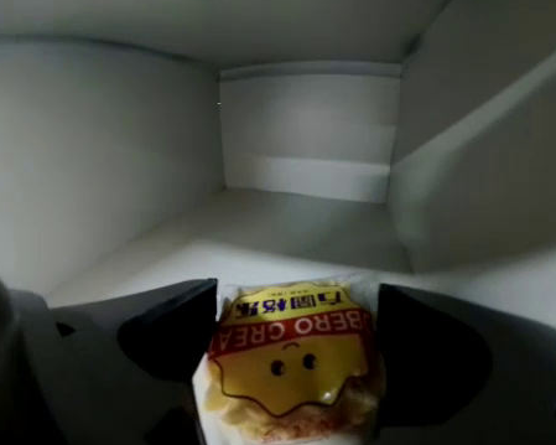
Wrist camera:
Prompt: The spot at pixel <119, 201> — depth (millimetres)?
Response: 171 millimetres.

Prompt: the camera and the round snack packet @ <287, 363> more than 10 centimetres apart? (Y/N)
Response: N.

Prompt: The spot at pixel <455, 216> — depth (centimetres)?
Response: 8.6 centimetres.

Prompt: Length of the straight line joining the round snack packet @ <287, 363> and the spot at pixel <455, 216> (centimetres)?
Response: 11.9 centimetres.

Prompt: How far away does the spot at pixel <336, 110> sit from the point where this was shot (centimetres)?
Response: 22.1 centimetres.

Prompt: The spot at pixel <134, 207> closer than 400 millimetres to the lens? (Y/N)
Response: Y.

